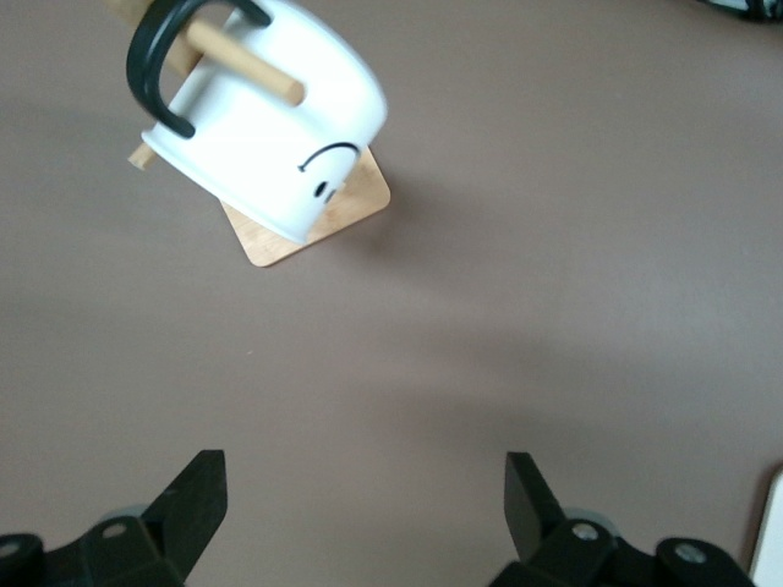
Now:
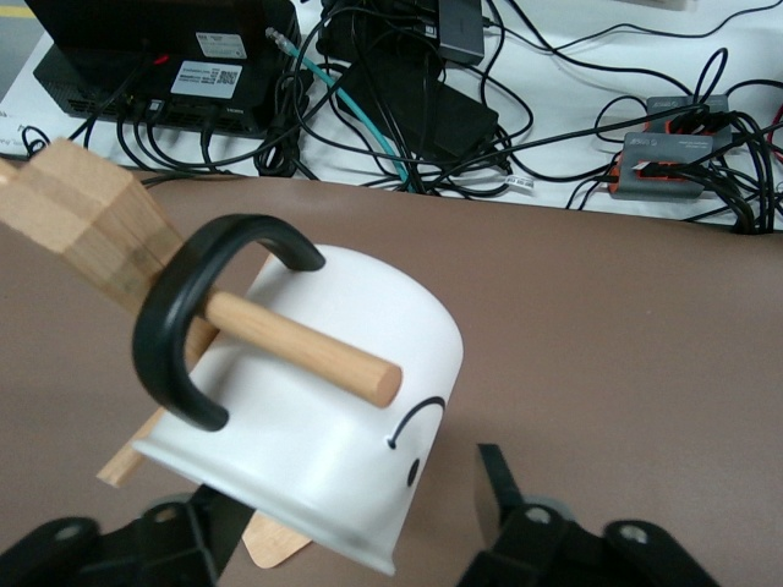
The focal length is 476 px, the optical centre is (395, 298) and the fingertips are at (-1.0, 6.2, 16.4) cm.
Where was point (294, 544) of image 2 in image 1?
[280, 252]
